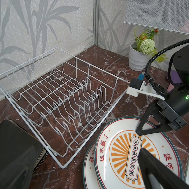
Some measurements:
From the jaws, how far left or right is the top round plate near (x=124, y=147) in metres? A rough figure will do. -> Around 0.11 m right.
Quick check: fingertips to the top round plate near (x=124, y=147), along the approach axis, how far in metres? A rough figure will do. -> The top round plate near (x=124, y=147) is 0.14 m ahead.
